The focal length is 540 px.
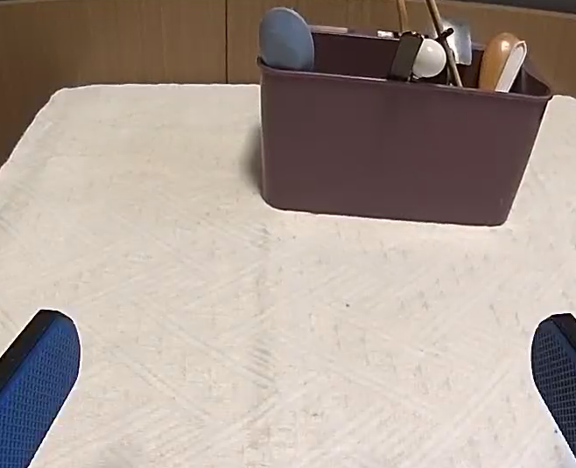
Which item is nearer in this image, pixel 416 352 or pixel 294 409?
pixel 294 409

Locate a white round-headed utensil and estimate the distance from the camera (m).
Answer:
[430, 59], 0.287 m

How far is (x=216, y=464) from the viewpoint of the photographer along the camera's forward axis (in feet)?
0.757

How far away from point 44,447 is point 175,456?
6.4 cm

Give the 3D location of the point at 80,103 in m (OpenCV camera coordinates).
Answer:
(-0.199, -0.119, 0.477)

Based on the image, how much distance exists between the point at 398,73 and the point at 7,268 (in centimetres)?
27.2

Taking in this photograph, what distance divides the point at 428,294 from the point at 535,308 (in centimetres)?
6.9

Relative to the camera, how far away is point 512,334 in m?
0.292

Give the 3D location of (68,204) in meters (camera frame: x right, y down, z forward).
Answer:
(-0.157, -0.018, 0.364)

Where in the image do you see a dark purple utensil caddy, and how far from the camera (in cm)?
[401, 146], 33.1 cm

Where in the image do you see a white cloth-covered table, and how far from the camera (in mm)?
(213, 352), 280 mm

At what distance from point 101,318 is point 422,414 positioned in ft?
0.591

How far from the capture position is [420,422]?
0.251 meters

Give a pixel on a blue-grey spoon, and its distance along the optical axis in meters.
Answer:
(288, 39), 0.293 meters

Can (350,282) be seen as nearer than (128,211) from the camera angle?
Yes

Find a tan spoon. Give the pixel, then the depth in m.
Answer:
(496, 60), 0.347 m

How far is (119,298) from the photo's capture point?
0.304 metres

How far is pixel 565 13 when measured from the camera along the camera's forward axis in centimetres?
50.2

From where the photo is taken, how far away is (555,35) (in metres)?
0.509

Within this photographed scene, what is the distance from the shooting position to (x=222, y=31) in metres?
0.504

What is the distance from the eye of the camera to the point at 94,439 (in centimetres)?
23.4

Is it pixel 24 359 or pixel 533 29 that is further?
pixel 533 29
